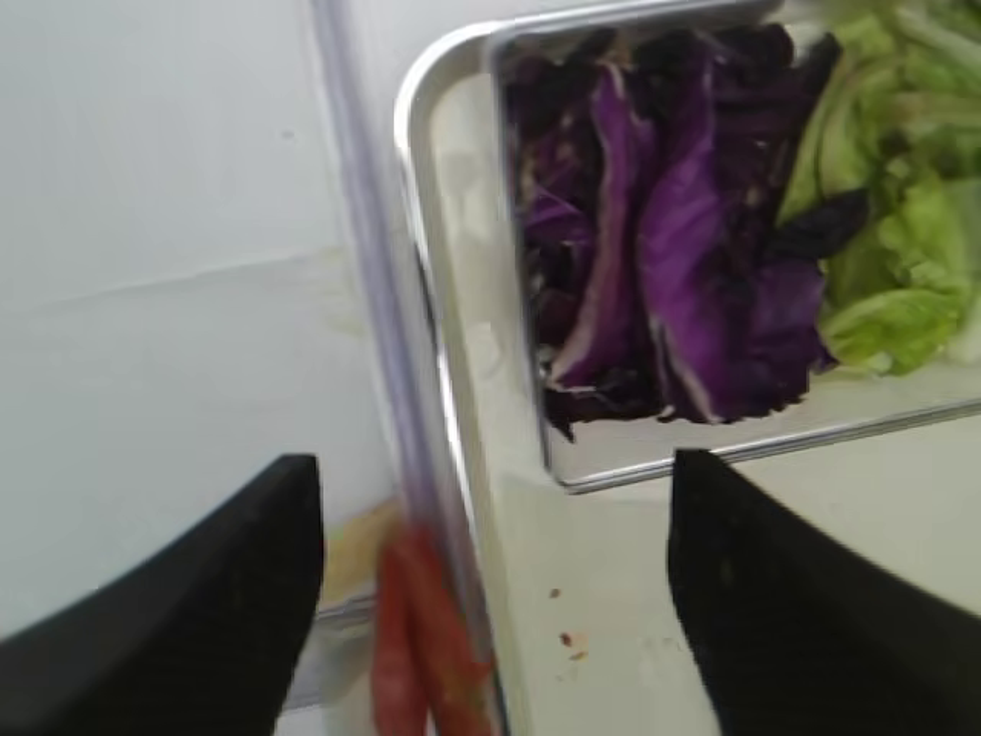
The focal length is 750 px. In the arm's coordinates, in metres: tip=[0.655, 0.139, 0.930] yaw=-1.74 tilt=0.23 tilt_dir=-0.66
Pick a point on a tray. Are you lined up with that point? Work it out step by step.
Tray: at (457, 190)
Where the gripper would land: (446, 346)
Error right in the image ≈ 0.004 m
Error up in the image ≈ 0.053 m
Image right, in the arm's axes = (cos(yaw), sin(yaw)) = (cos(-1.74), sin(-1.74)) = (-0.168, -0.986)
Image up, in the arm's axes = (-sin(yaw), cos(yaw)) = (0.986, -0.168)
Move = error right * image right + error up * image up = 0.004 * (-0.168, -0.986) + 0.053 * (0.986, -0.168) = (0.052, -0.013) m
Goal = tip + move = (0.655, 0.139) + (0.052, -0.013) = (0.707, 0.126) m
Length of the move = sqrt(0.052^2 + (-0.013)^2) = 0.054 m
Lined up (within 0.02 m)? 0.054 >= 0.02, so no
